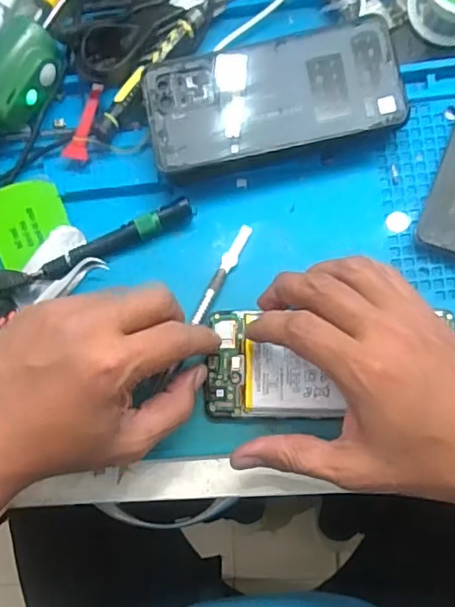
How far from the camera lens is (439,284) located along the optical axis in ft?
1.22

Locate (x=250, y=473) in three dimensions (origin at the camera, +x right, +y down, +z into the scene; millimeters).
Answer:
(15, 110, 340)

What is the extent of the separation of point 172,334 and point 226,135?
149mm

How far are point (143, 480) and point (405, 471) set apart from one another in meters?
0.16

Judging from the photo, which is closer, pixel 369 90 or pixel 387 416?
pixel 387 416

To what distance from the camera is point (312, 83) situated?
0.39 meters

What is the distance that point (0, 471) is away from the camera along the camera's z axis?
269 millimetres

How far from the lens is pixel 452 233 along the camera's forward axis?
37.0cm

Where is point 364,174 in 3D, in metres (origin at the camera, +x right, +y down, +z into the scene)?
(0.092, -0.083, 0.399)

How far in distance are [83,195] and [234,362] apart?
0.16 m

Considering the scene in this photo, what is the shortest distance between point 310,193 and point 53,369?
219mm

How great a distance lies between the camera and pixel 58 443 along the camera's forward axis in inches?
10.62

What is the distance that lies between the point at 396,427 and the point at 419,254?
146 millimetres

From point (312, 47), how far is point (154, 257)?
0.17 metres

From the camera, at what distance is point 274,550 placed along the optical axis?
38.87 inches

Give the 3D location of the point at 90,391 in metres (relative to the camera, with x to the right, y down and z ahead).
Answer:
(-0.067, 0.044, 0.262)

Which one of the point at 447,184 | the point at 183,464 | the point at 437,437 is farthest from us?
the point at 447,184

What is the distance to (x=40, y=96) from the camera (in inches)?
15.79

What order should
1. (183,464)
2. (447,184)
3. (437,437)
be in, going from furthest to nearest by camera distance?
(447,184), (183,464), (437,437)

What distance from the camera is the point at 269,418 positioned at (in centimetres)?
34.5

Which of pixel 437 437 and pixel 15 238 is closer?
pixel 437 437

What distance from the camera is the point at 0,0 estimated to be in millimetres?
420

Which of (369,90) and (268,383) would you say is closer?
(268,383)
